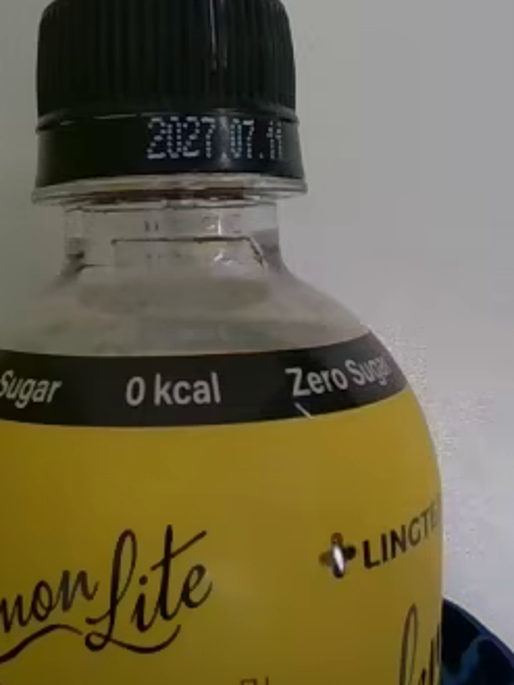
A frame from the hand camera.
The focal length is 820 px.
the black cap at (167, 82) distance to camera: 12.7 centimetres
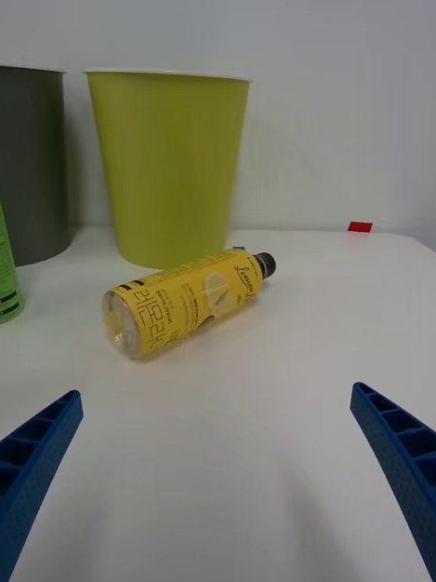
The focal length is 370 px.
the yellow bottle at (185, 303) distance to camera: 31.9 centimetres
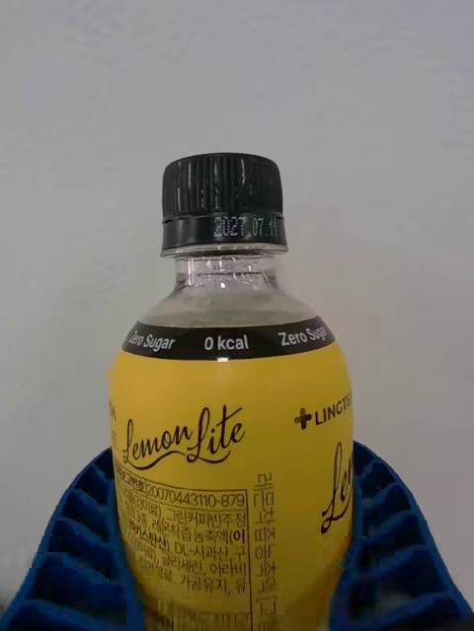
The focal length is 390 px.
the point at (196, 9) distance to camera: 17.2 centimetres
